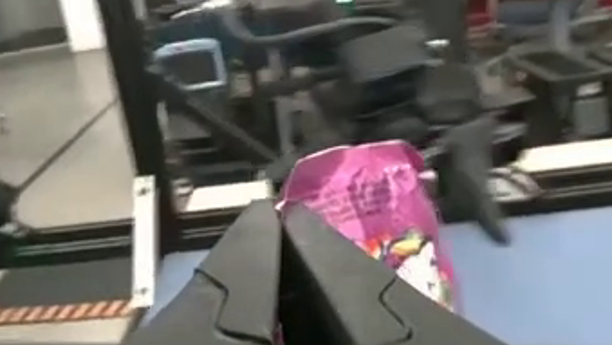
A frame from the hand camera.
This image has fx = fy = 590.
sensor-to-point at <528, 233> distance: 67.4 centimeters
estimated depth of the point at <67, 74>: 472.8 centimeters
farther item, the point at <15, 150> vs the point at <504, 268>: the point at <15, 150>
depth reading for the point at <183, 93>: 66.2 centimeters
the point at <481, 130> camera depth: 38.5 centimeters
